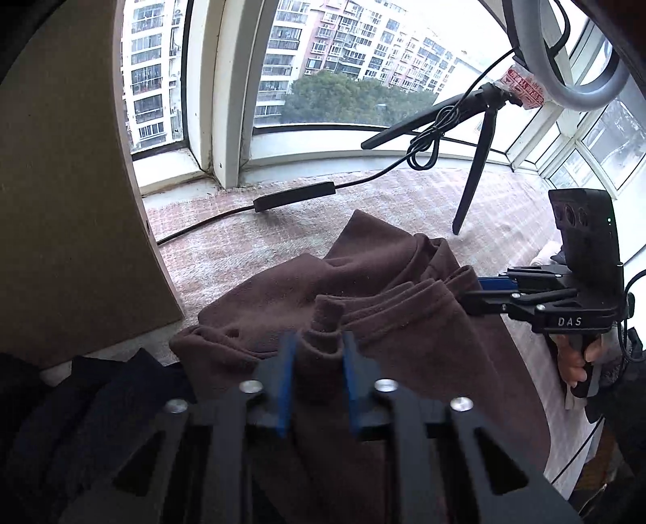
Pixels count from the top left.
<question>The brown fleece garment located at x=307, y=290 to the surface at x=366, y=264, how far?</question>
<answer>About 5.0 cm.</answer>
<question>I need to know which is nearer the camera, the surface at x=264, y=407 or the surface at x=271, y=169.</question>
<answer>The surface at x=264, y=407.</answer>
<question>Of the two, the brown fleece garment located at x=307, y=290 and the inline box located at x=295, y=198, which is closest to the camera?</question>
<answer>The brown fleece garment.</answer>
<question>What's the depth to the pink checked blanket located at x=242, y=242?</question>
<answer>About 17.6 cm.</answer>
<question>Let me know the depth of the surface at x=366, y=264.</question>
<answer>About 18.4 cm.</answer>
<question>I need to know which is nearer the camera, the surface at x=258, y=159 or the surface at x=255, y=71.</question>
<answer>The surface at x=255, y=71.</answer>
<question>If I'm looking through this camera, how far away is the surface at x=416, y=366?</question>
<answer>About 14.4 cm.</answer>
